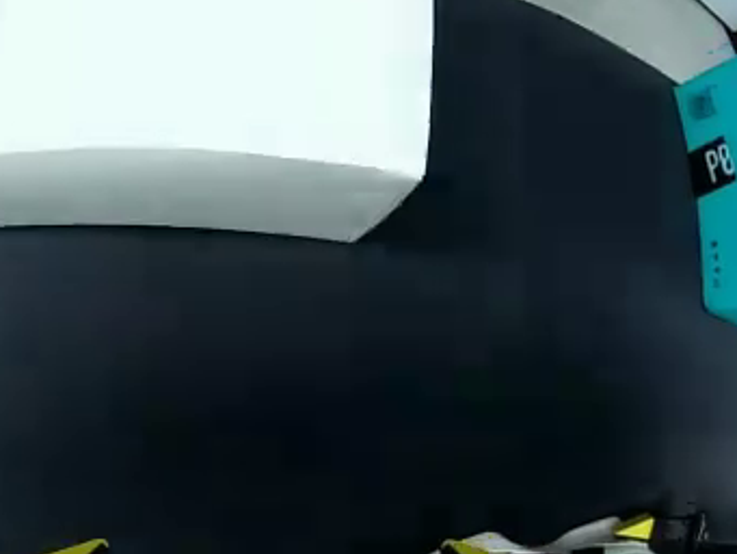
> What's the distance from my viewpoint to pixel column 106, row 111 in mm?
160 millimetres
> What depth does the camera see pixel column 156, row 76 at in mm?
167 millimetres
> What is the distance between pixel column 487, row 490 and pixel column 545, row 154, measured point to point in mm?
286 millimetres
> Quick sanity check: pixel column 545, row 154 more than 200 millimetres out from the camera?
yes
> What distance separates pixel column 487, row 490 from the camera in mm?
323 millimetres
